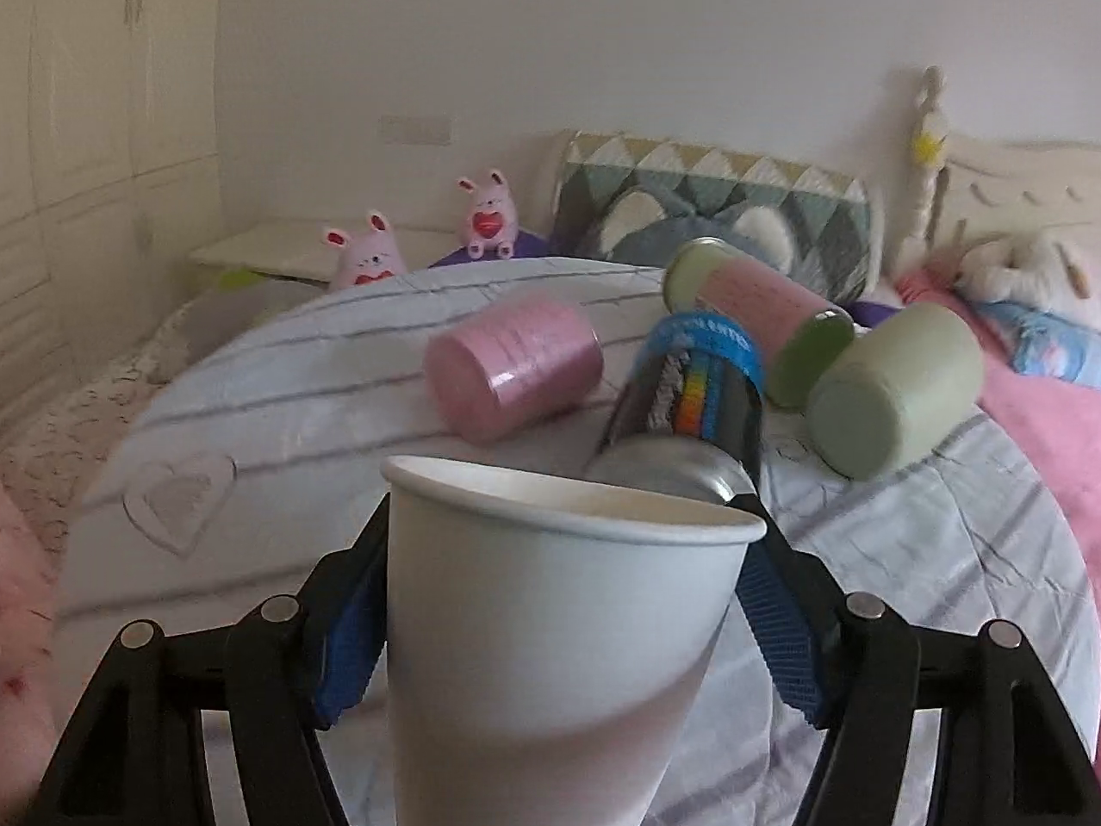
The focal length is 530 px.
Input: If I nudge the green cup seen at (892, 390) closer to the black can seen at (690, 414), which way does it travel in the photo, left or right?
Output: left
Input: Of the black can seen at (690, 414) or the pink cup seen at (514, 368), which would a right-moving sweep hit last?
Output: the black can
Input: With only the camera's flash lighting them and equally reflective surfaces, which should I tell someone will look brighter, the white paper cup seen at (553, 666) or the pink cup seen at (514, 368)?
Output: the white paper cup
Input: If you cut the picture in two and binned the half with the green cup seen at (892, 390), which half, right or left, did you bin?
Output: right
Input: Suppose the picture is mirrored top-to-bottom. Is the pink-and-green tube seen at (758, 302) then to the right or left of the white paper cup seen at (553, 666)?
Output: right
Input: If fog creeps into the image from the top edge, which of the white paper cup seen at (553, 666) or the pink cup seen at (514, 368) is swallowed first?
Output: the pink cup
